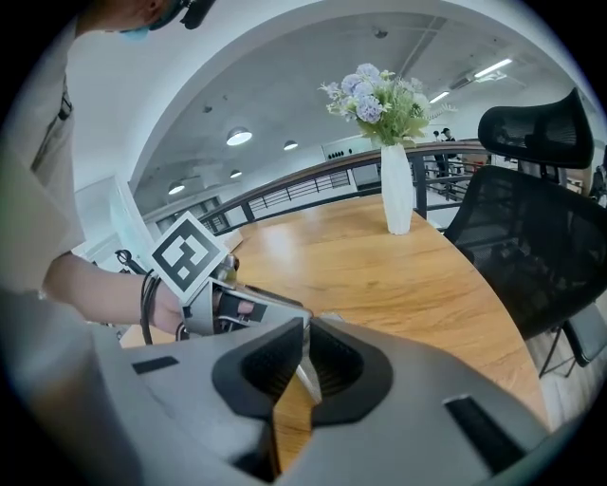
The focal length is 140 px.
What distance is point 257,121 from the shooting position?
3401mm

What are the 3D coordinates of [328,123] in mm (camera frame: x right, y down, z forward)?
(809, -4475, 4213)

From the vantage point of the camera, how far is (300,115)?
3.894 m

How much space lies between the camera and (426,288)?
0.600 feet

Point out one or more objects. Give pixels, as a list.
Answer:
- clip [308, 382]

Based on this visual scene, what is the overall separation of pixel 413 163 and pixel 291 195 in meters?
6.390

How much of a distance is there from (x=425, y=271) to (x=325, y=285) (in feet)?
0.604

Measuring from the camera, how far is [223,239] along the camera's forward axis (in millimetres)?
597

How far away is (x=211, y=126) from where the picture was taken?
2677 millimetres

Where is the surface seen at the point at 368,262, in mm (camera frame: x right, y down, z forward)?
(128, 31, 282)

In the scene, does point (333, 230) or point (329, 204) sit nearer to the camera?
point (333, 230)

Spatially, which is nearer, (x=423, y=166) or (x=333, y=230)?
(x=333, y=230)

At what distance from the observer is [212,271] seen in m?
0.120

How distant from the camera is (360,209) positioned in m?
0.574

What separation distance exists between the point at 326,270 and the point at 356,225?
0.224 meters

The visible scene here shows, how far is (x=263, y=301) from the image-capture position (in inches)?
5.71

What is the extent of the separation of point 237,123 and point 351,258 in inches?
196.74
